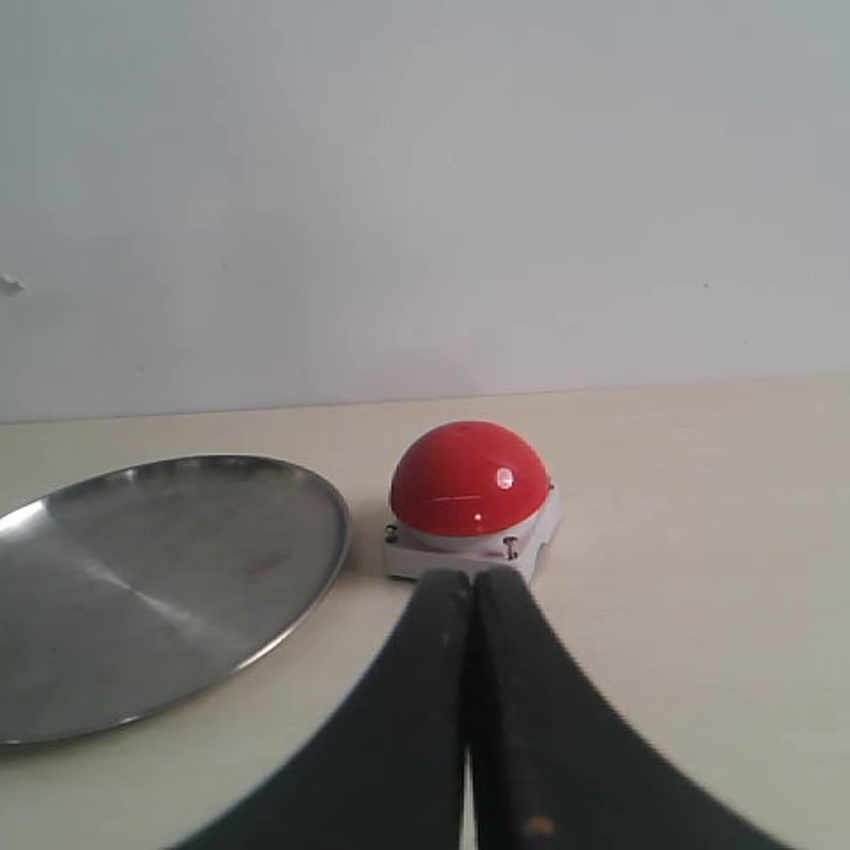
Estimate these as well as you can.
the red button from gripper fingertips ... 346 mm.
